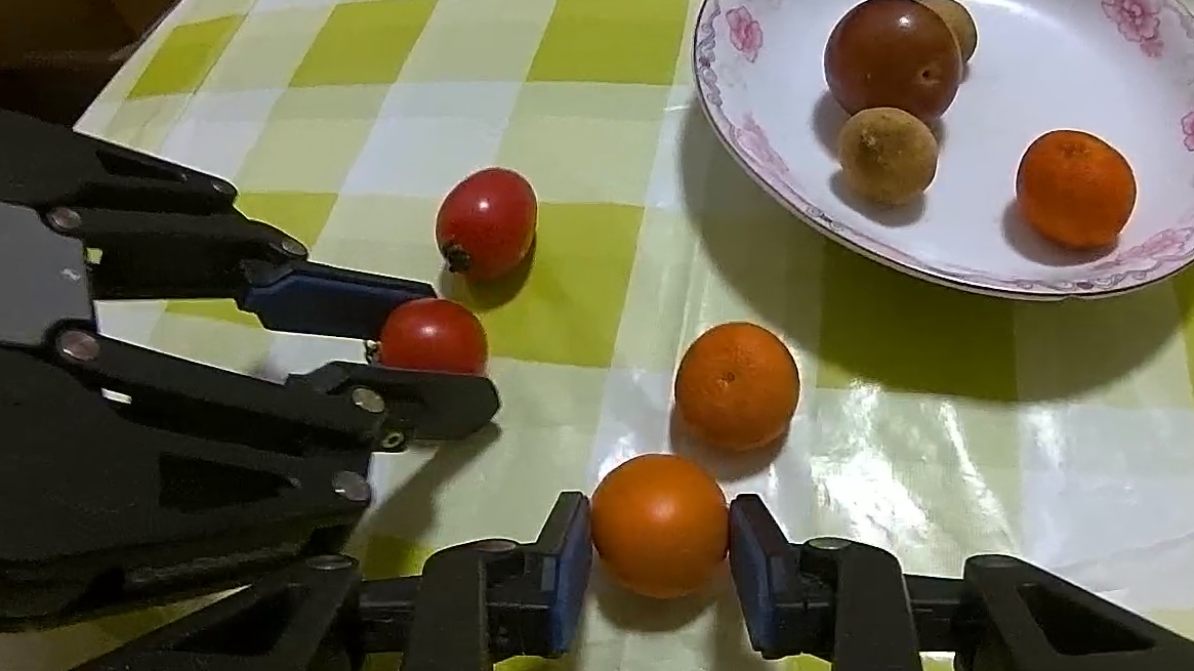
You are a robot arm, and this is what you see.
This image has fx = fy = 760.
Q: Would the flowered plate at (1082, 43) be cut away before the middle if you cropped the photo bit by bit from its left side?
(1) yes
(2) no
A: (2)
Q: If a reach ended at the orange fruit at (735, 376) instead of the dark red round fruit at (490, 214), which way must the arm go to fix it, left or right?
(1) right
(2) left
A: (2)
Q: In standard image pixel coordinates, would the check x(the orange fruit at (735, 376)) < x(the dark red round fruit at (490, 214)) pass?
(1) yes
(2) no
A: (2)
